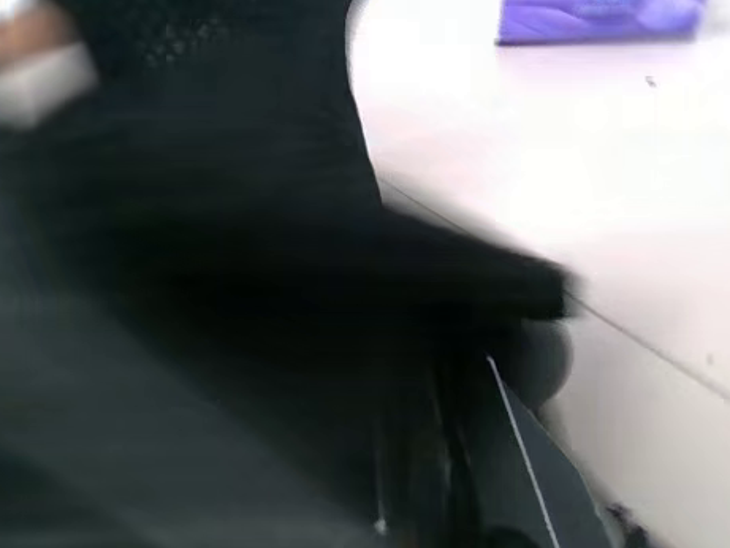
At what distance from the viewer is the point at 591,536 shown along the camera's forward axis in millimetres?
59

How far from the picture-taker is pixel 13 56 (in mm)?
87

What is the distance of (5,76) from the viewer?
0.08 metres

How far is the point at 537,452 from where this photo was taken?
0.07m

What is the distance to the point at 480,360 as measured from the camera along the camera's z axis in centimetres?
7.2

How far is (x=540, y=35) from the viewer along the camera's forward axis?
35.9cm

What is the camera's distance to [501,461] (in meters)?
0.07
